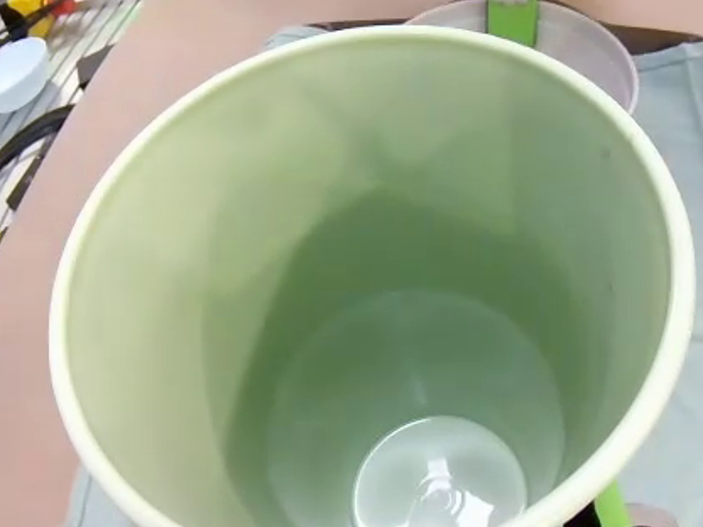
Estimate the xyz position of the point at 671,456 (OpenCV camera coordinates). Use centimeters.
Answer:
(12.2, 7.5, 20.5)

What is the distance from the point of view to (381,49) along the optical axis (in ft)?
0.37

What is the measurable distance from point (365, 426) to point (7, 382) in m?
0.21

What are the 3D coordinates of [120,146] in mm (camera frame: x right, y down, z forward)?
(-149, -75, 370)

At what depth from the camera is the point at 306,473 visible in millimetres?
162

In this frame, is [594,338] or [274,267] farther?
[274,267]

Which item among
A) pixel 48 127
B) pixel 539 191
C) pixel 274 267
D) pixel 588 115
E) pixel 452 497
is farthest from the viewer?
pixel 48 127

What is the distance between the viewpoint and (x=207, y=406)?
0.12 metres

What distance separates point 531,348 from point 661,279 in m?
0.07

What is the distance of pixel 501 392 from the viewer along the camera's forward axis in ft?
0.56

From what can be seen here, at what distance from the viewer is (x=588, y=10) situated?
0.39 m

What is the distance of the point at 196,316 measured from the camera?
12.4 cm

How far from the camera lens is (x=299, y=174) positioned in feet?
0.42

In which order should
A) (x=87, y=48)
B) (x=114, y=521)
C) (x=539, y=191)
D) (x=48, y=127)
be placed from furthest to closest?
(x=87, y=48), (x=48, y=127), (x=114, y=521), (x=539, y=191)

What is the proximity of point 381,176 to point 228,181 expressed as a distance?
0.106ft

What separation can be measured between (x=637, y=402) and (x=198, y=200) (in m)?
0.09

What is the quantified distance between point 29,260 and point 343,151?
10.85 inches

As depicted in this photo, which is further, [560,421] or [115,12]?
[115,12]

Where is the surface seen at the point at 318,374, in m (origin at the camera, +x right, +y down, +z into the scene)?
(-0.009, 0.029, 0.161)

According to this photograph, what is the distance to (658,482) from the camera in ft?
0.66

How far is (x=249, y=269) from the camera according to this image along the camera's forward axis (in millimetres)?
133

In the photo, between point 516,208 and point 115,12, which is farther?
point 115,12

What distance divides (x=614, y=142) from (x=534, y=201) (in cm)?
3.0
